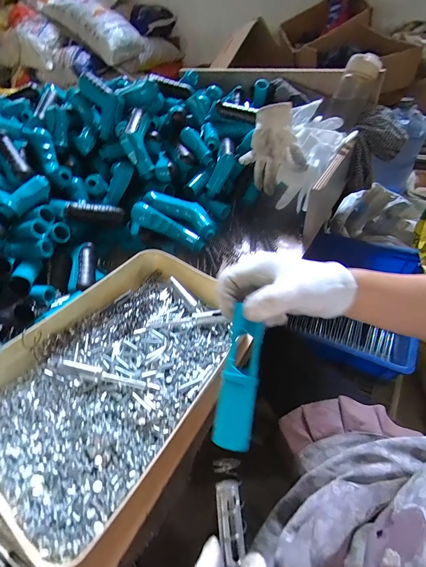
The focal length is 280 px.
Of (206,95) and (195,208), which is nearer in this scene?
(195,208)

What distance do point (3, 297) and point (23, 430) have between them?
177mm

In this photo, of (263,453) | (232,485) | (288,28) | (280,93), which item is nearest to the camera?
(232,485)

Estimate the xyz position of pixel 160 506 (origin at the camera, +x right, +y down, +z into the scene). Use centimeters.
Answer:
(-5.4, 22.9, 29.1)

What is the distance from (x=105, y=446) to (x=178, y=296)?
22.3cm

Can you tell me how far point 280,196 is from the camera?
57.4 cm

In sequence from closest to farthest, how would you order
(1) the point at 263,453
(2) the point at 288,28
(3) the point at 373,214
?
(1) the point at 263,453 < (3) the point at 373,214 < (2) the point at 288,28

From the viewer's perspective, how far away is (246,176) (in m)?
0.582

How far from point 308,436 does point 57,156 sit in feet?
2.289

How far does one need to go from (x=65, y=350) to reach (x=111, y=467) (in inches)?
6.58

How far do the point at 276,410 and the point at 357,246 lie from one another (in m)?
0.447

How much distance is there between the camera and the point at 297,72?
0.658 meters

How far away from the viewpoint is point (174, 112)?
0.603 m

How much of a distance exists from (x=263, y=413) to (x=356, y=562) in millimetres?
475

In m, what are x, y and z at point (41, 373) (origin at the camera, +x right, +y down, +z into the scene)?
(-0.214, 0.113, 0.355)

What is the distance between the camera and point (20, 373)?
0.354 meters

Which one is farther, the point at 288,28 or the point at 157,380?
the point at 288,28

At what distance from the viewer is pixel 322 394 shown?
0.689m

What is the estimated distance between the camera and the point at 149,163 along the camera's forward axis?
0.555 m

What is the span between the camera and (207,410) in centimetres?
34.9

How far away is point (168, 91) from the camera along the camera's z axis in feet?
2.170

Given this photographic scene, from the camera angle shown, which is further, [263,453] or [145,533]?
[263,453]

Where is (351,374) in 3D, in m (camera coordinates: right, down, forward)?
(0.327, 0.215, 0.672)
